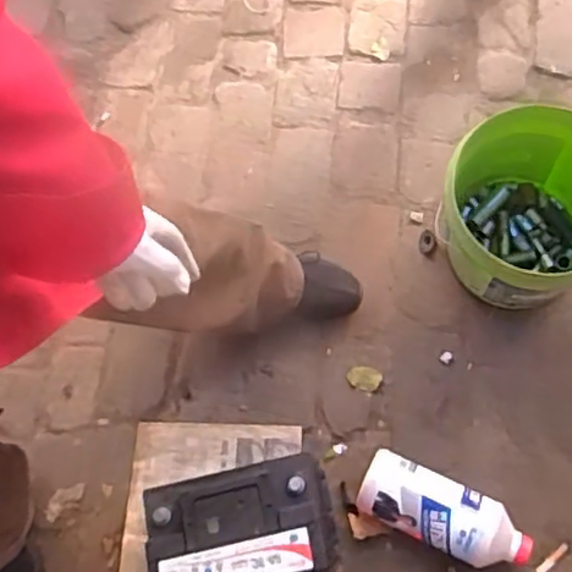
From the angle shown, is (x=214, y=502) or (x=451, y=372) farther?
(x=451, y=372)

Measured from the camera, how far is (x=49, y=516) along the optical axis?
1203 millimetres

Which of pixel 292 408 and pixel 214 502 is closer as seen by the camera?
pixel 214 502

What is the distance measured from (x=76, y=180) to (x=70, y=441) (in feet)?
2.71

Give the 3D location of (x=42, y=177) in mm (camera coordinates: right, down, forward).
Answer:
(-151, -69, 479)

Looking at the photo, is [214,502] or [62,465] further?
[62,465]

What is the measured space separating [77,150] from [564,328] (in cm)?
88.3

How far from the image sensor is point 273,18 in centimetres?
137.1

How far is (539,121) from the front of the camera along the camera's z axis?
3.290ft

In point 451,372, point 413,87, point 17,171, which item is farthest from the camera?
point 413,87

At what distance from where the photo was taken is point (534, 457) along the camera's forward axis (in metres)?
1.10

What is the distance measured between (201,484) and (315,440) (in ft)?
0.71

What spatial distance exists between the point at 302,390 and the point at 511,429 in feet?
1.08

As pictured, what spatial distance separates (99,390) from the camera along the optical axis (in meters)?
1.24

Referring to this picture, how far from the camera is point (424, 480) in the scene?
1.05 meters

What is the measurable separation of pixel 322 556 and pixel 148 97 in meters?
0.88

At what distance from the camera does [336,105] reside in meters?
1.31

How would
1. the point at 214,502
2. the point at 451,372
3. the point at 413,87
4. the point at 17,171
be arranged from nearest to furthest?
the point at 17,171, the point at 214,502, the point at 451,372, the point at 413,87

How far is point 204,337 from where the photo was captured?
3.968ft

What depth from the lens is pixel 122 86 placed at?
1.39 meters

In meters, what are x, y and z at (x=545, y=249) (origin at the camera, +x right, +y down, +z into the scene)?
(0.418, -0.058, 1.142)

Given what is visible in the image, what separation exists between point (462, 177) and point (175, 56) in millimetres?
591

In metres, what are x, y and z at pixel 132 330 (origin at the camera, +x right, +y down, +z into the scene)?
(-0.245, 0.070, 1.234)
